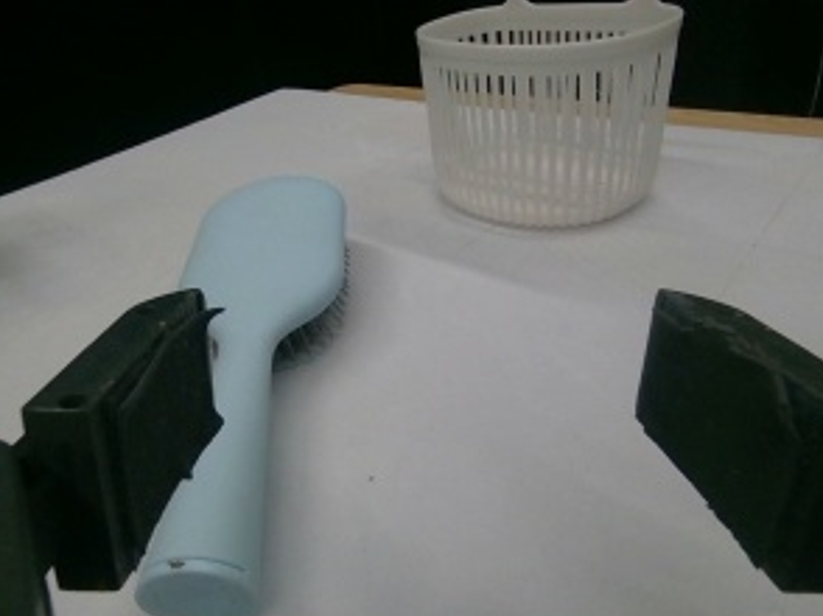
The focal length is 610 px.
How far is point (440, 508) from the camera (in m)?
0.184
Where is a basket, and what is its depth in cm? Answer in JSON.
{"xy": [544, 74], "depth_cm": 26.7}
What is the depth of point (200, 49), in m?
0.985
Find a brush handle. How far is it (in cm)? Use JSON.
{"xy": [202, 561], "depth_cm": 14.6}
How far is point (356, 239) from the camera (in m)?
0.340
